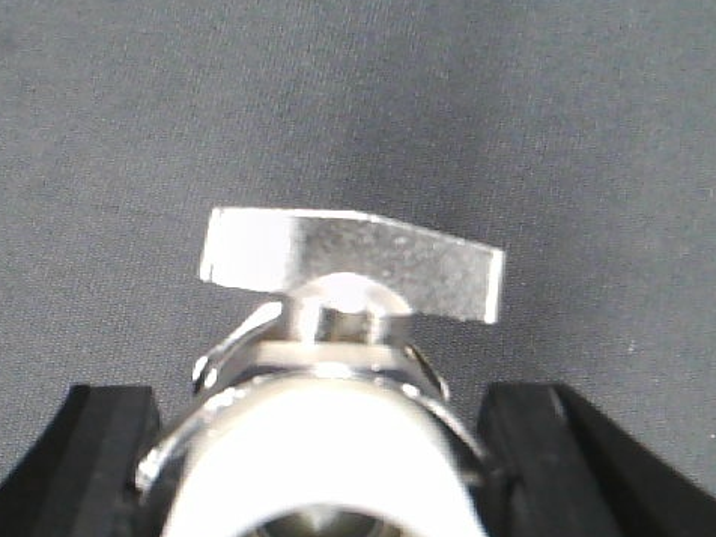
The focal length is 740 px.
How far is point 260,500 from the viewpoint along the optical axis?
85 mm

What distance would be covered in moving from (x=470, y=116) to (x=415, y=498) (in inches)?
11.41

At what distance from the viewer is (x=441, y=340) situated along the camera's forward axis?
0.339 m

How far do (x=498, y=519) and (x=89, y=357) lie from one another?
0.899 feet

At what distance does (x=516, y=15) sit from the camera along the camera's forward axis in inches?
14.32

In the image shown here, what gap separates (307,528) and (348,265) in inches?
1.55

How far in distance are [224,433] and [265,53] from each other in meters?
0.294

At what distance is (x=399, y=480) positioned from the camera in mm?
88

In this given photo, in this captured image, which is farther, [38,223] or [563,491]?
[38,223]

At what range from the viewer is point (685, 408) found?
0.332 metres

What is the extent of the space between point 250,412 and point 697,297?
294 mm

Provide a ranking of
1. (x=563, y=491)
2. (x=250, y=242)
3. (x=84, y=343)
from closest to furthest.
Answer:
(x=563, y=491)
(x=250, y=242)
(x=84, y=343)

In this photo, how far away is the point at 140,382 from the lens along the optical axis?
0.333 meters

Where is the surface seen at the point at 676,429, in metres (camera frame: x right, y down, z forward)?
(0.135, 0.068, 0.330)

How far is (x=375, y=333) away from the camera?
0.115 m

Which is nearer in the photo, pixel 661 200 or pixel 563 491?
pixel 563 491

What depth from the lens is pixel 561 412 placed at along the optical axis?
10.8cm

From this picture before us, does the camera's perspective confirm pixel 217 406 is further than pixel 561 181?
No

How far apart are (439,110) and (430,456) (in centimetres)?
28.2

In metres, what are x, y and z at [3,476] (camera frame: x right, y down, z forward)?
(-0.156, 0.092, 0.327)

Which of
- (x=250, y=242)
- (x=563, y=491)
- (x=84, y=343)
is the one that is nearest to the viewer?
(x=563, y=491)

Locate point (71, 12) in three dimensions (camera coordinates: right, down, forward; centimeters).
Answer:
(-14.2, -12.7, 35.9)

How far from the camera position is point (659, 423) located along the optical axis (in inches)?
13.03
